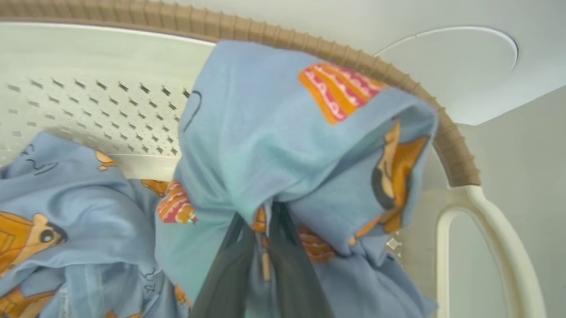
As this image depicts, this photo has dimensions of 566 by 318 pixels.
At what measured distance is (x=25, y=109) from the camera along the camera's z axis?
0.450ft

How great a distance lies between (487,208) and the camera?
3.98 inches

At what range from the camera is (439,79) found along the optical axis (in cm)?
19.6

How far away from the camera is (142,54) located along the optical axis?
0.119 meters

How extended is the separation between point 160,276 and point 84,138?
0.371 feet

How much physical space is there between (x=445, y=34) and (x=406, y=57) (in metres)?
0.026

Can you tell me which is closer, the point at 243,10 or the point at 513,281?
the point at 513,281

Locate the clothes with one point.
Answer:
(270, 122)

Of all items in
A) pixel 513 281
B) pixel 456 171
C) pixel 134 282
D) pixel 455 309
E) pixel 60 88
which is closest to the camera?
pixel 513 281

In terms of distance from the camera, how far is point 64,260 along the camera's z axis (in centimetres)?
13.1

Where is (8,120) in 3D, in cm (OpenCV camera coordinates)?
(-16.2, -2.3, 13.5)

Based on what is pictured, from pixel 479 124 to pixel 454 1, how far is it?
22.3cm

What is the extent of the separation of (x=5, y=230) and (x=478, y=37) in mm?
296

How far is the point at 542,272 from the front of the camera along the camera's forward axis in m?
0.262

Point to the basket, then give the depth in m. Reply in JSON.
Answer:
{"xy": [93, 101], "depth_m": 0.147}

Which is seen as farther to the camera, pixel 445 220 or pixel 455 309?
pixel 455 309

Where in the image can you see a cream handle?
(487,251)

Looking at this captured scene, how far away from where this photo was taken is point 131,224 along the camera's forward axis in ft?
0.511

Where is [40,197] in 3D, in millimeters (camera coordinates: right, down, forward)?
(-145, 23, 139)

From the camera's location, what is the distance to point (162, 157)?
0.670 ft
